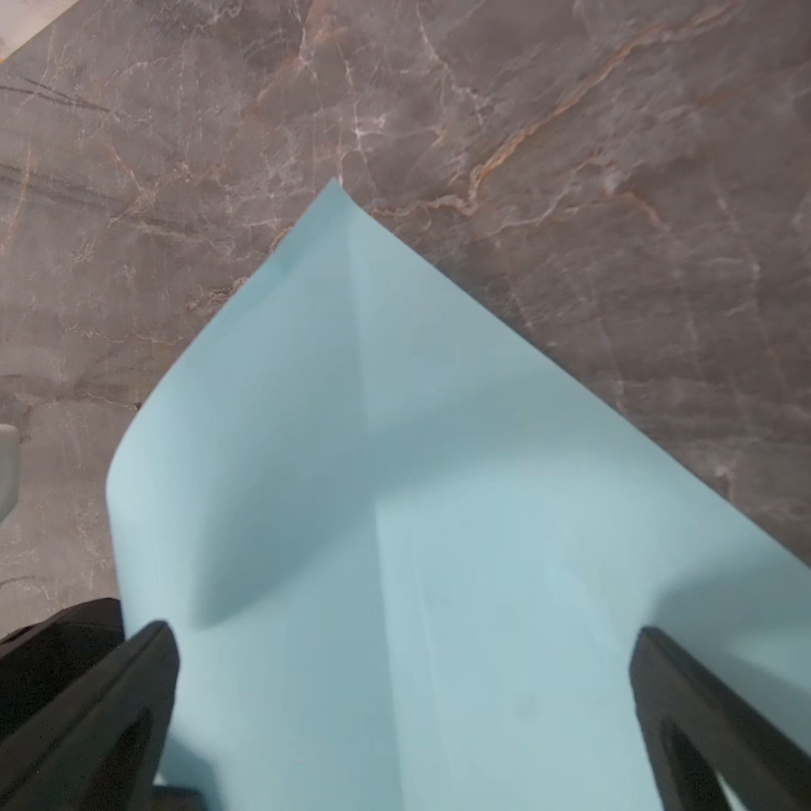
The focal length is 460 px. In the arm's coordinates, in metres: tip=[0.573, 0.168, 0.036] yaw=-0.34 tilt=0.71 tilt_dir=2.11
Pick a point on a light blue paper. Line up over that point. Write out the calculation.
Light blue paper: at (406, 536)
Going straight down, the gripper lands at: (452, 609)
Offset right in the picture ≈ -0.014 m
Offset up in the picture ≈ 0.015 m
Picture right, in the arm's axes = (cos(yaw), sin(yaw)) = (cos(-0.34), sin(-0.34)) = (0.943, -0.333)
Picture up, in the arm's axes = (-sin(yaw), cos(yaw)) = (0.333, 0.943)
Move = offset right * picture right + offset up * picture up = -0.014 * (0.943, -0.333) + 0.015 * (0.333, 0.943) = (-0.008, 0.019) m
Goal = tip + move = (0.573, 0.168) + (-0.008, 0.019) = (0.565, 0.187) m
Length of the move = sqrt((-0.008)^2 + 0.019^2) = 0.021 m
Lined up before moving (within 0.02 m)? 0.021 >= 0.02, so no
